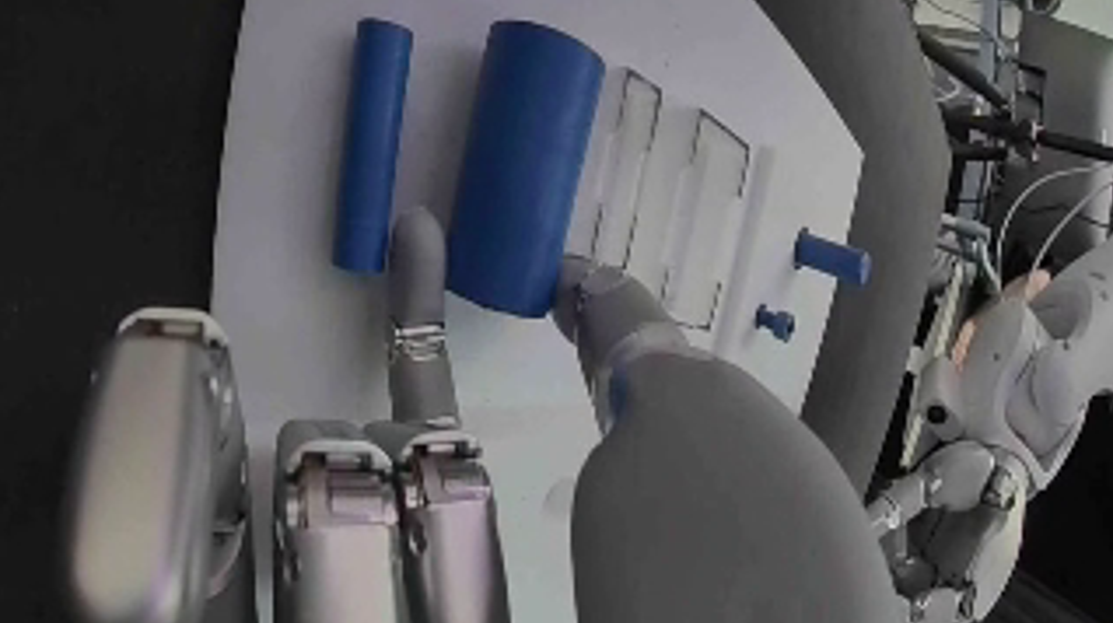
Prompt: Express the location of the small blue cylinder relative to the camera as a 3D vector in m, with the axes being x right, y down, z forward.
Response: (0.006, -0.054, 0.110)

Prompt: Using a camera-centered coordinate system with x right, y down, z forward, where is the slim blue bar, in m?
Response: (0.186, -0.046, 0.216)

